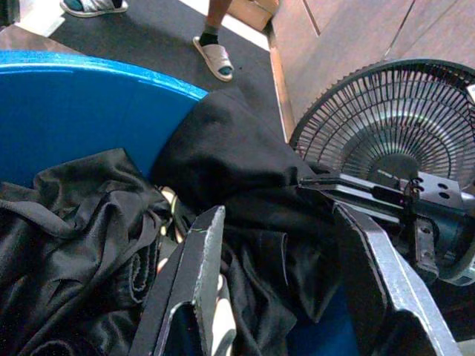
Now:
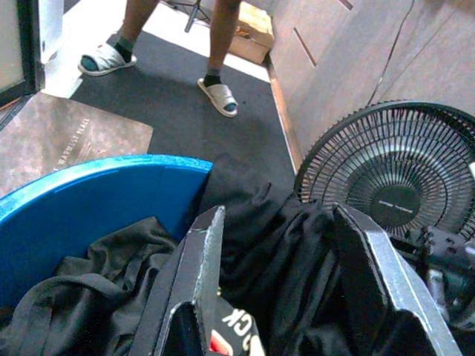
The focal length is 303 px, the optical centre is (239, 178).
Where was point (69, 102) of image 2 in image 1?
[47, 41]
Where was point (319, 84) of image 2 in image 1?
[321, 54]
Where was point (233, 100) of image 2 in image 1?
[229, 63]
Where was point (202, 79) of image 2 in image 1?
[197, 38]
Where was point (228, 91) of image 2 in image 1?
[225, 53]
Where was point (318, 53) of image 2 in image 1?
[323, 22]
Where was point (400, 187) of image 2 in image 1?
[400, 156]
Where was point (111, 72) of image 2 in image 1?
[98, 15]
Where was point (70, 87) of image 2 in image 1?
[50, 25]
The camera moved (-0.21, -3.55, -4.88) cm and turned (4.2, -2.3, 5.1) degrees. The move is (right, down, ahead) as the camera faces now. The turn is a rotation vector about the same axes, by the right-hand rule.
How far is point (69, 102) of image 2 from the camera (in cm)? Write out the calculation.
Match in image 1: (47, 41)
Lens distortion: small
Without the rotation = (47, 41) rotated by (-4.2, 2.3, -5.1) degrees = (59, 86)
Shift in y = 86 − 102 = -16 px
Pixels from centre = 86 − 178 = -92 px
Depth = (focal length × move down − pixels from centre × move ahead) / shift = (303 × (-3.55) − (-92) × (-4.88)) / (-16) = (-1075.65 − 448.96) / (-16) = -1524.61 / (-16) = 95.3 cm
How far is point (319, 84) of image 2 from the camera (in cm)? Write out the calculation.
Match in image 1: (321, 54)
Lens distortion: small
Without the rotation = (321, 54) rotated by (-4.2, 2.3, -5.1) degrees = (321, 71)
Shift in y = 71 − 84 = -13 px
Pixels from centre = 71 − 178 = -107 px
Depth = (focal length × move down − pixels from centre × move ahead) / shift = (303 × (-3.55) − (-107) × (-4.88)) / (-13) = (-1075.65 − 522.16) / (-13) = -1597.81 / (-13) = 122.9 cm
